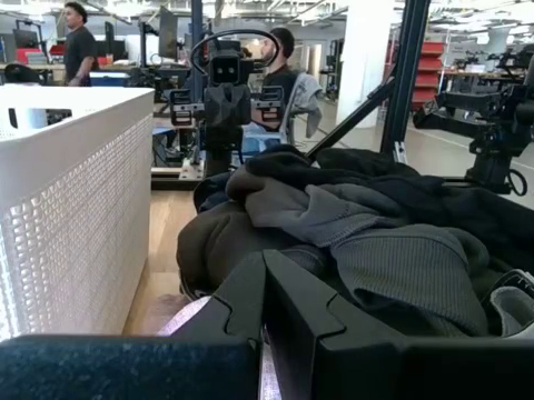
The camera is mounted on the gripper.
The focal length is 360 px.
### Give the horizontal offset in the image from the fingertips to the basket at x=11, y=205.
Left 10.2 centimetres.

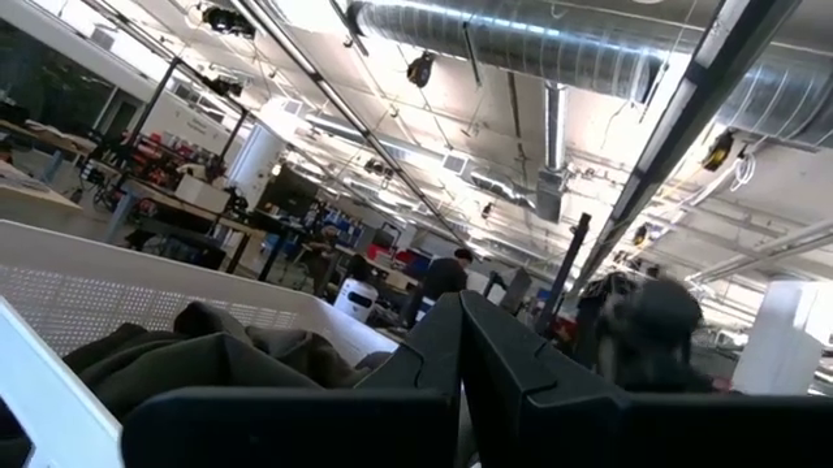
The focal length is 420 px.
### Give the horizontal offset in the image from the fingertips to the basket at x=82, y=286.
Left 24.9 centimetres.

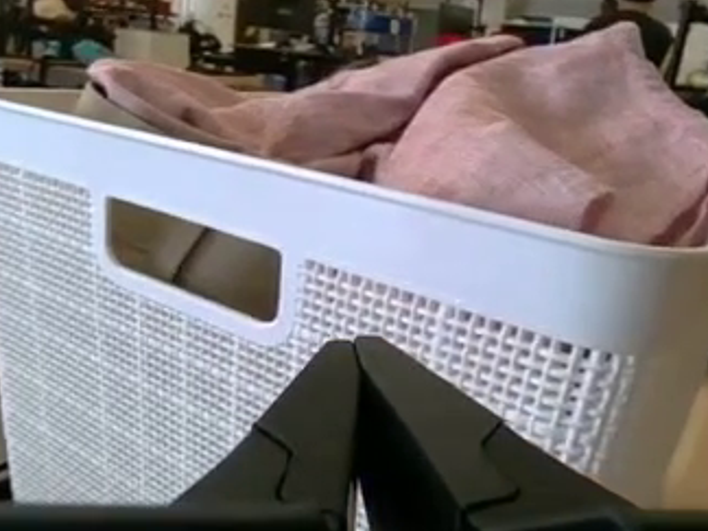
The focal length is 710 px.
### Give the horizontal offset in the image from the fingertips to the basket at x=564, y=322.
Right 5.2 centimetres.

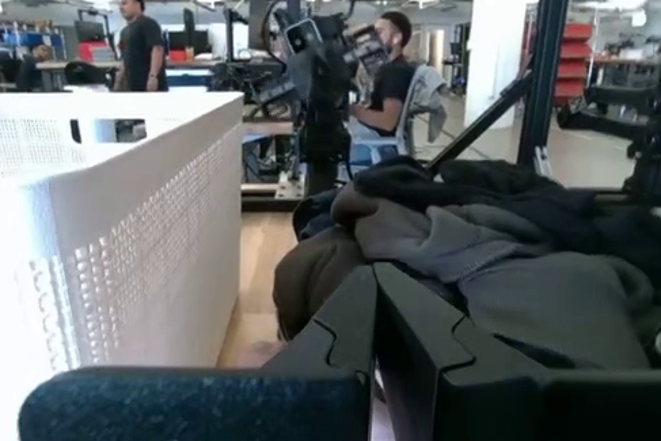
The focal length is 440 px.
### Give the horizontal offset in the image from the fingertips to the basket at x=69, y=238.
Left 10.1 centimetres.

